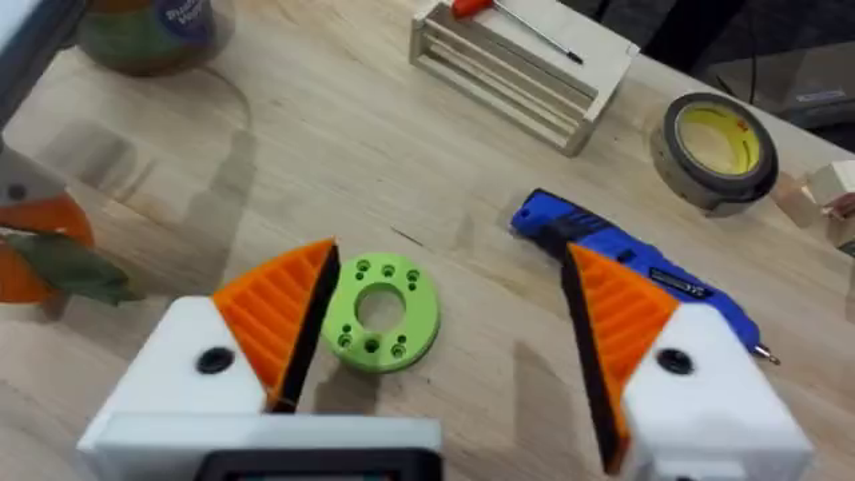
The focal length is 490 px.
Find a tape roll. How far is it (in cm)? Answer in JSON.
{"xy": [723, 186], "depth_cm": 42.8}
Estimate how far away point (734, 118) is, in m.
0.468
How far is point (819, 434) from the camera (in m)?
0.375
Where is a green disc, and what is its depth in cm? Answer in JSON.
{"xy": [376, 352], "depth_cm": 34.2}
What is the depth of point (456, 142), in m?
0.446
